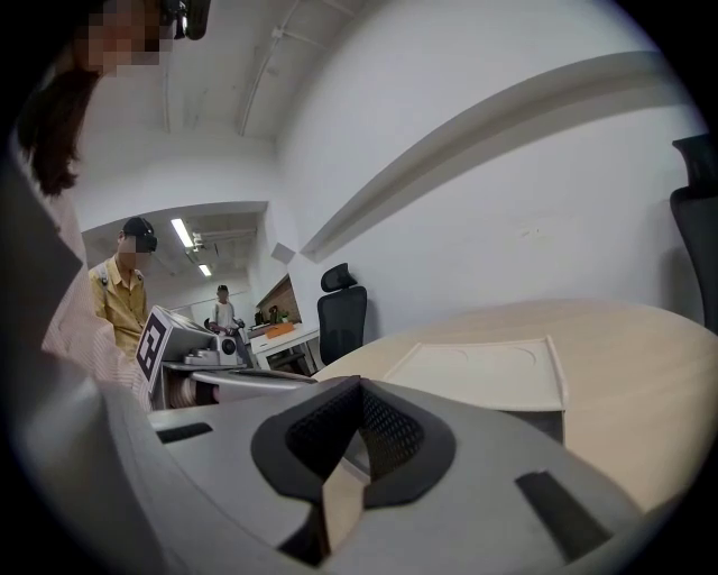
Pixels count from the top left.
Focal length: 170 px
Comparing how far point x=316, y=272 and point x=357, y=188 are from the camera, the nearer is point x=357, y=188.
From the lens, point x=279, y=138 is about 58.4 inches away.
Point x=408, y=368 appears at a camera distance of 10.7 inches.
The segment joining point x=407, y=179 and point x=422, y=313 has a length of 28.2 inches.
